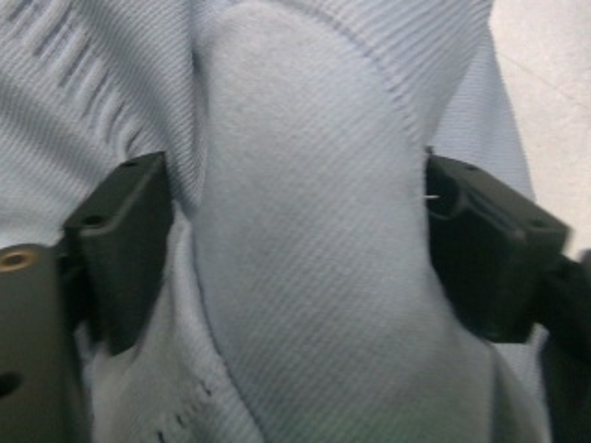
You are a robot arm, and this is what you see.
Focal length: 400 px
Input: Range to point column 534, row 179 (centimeters)?
Output: About 14.8 centimeters.
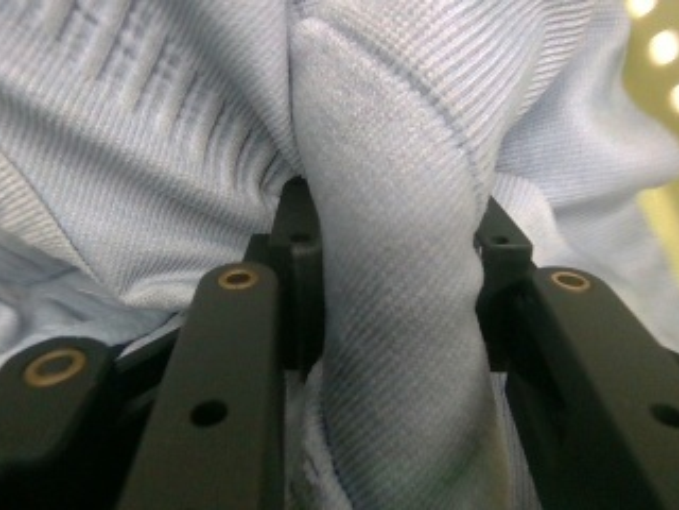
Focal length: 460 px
Input: Range to point column 385, row 177 (centimeters)?
Output: About 7.6 centimeters.
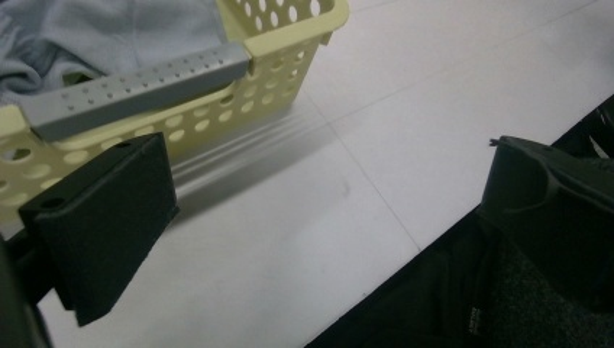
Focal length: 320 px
Input: Range to point column 36, row 187 (centimeters)?
Output: About 13.7 centimeters.
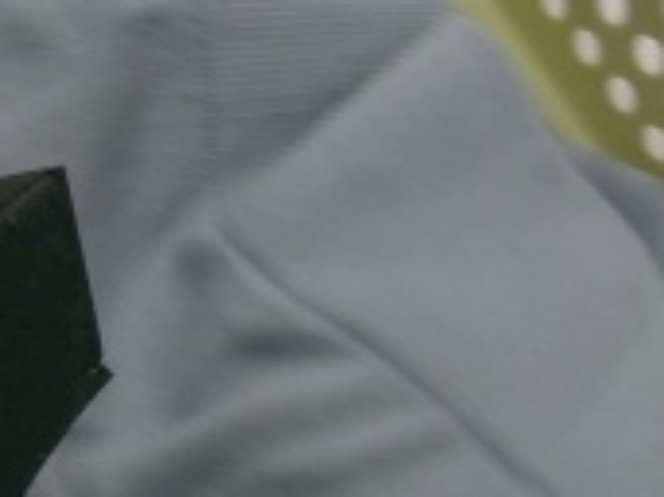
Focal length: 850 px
Input: Range to point column 576, row 133 (centimeters)?
Output: About 21.1 centimeters.
